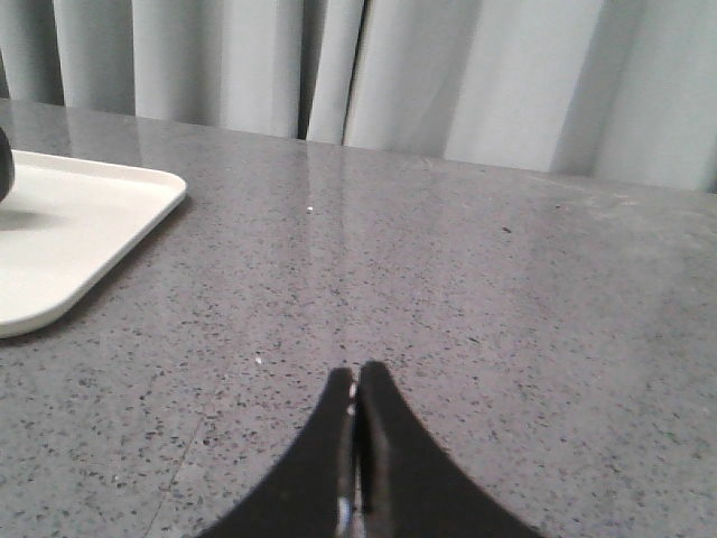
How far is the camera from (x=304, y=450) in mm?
81

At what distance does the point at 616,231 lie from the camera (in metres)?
0.482

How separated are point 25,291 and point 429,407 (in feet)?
0.714

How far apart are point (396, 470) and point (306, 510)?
0.015 meters

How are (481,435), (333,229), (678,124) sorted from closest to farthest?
(481,435)
(333,229)
(678,124)

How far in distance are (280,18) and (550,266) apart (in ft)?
1.220

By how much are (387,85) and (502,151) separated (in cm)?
15.5

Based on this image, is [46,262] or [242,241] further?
[242,241]

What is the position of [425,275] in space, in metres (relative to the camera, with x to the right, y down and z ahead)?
(0.047, 0.013, 0.368)

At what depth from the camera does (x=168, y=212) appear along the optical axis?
389mm

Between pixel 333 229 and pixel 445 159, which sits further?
pixel 445 159

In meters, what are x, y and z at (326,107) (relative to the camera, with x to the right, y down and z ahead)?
(-0.032, -0.165, 0.612)

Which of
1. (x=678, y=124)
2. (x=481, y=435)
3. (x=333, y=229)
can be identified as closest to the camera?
(x=481, y=435)

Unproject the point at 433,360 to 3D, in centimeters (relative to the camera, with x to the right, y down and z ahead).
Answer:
(4.0, 5.3, 28.3)

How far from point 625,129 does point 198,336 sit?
0.552 meters

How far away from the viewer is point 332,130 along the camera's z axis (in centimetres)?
62.3

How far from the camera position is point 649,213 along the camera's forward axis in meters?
0.534

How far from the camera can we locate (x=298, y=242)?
0.389 m

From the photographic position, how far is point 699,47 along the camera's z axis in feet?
1.874

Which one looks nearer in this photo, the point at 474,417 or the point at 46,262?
the point at 474,417

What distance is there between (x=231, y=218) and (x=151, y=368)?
0.178 metres

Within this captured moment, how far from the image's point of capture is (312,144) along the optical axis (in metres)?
0.617

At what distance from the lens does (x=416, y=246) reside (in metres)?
0.407
